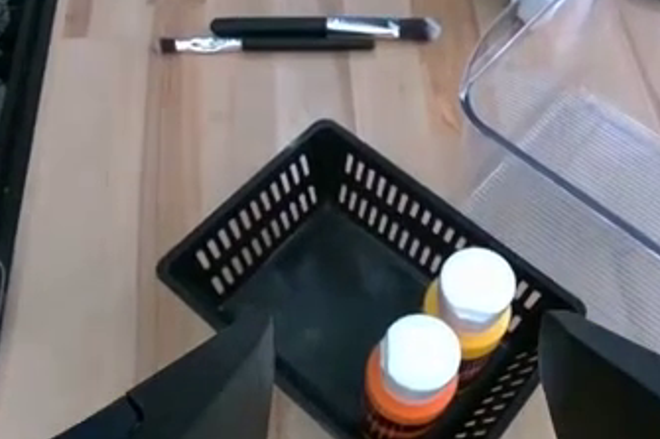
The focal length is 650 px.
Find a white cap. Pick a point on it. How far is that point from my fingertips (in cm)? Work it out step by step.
Where the fingertips would meet: pixel (426, 348), depth ≈ 10.9 cm
White cap: pixel (418, 343), depth ≈ 21.6 cm
Ahead = object depth - fingertip depth = 21.6 - 10.9 = 10.7 cm
Right of the fingertips ≈ 0.8 cm
Down from the fingertips ≈ 1.7 cm
Total distance = √(ahead² + right² + down²) = √(10.7² + 0.8² + 1.7²) = 10.9 cm
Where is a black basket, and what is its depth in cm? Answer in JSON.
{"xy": [318, 250], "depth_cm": 34.0}
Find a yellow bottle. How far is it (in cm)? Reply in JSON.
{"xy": [471, 290], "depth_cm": 22.6}
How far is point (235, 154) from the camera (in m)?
0.367
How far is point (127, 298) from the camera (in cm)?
32.6
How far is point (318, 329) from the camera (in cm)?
32.1
